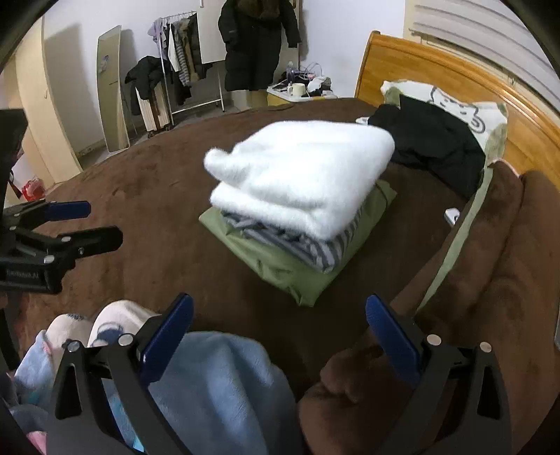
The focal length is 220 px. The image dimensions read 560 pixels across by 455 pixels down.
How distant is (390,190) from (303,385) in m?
0.449

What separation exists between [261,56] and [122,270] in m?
1.670

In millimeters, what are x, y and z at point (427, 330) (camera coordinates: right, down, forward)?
(179, 119, 197)

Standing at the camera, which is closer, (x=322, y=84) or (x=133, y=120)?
(x=322, y=84)

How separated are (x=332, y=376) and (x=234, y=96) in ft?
7.863

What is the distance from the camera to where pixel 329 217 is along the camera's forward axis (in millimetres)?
253

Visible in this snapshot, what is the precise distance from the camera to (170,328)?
7.9 centimetres

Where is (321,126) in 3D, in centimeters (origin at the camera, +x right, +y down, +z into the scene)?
(8.2, -21.3, 38.9)

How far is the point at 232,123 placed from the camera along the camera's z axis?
0.747m

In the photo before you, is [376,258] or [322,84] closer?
[376,258]

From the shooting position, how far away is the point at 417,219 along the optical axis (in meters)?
0.484

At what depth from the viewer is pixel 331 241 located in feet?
1.052

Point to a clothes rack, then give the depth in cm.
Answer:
(182, 63), 129.0 cm

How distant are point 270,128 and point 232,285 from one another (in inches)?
12.37

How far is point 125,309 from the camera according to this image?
0.232m

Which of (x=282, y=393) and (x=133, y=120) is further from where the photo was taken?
(x=133, y=120)

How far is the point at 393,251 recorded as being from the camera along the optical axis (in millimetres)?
426

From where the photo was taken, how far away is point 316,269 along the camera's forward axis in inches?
13.70
